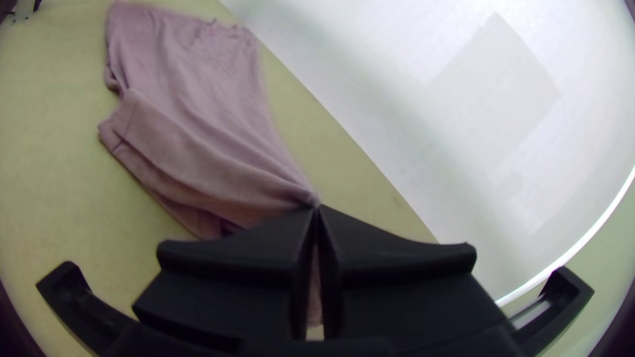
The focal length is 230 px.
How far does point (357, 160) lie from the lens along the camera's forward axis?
455 mm

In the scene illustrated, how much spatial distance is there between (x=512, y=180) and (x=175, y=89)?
0.70 metres

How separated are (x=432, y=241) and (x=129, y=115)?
56.7cm

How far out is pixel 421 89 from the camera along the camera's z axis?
1.634 ft

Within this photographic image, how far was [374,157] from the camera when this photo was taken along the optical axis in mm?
591

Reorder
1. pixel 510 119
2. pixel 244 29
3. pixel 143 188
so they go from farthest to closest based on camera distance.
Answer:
1. pixel 244 29
2. pixel 510 119
3. pixel 143 188

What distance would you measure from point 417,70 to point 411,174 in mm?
263

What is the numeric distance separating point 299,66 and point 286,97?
0.25 meters

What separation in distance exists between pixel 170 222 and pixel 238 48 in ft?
1.38

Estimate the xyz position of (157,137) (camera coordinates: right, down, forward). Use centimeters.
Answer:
(-13.9, -1.2, 16.0)

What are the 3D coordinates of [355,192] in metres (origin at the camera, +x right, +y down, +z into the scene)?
(0.062, 0.067, 0.369)

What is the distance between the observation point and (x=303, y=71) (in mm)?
642

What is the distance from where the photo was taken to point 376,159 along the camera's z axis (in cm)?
59.0

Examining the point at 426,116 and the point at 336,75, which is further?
the point at 336,75

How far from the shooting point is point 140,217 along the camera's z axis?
0.13 m

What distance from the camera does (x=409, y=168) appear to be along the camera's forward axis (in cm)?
55.1

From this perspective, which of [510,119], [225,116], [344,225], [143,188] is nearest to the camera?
[344,225]

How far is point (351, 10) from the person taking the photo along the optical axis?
532mm

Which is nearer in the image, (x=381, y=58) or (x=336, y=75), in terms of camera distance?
(x=381, y=58)

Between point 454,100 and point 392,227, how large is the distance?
1.093 ft

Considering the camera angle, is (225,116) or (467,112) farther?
(467,112)

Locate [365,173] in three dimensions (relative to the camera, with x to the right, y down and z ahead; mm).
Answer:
(92, 43, 436)

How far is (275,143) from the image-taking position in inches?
11.69
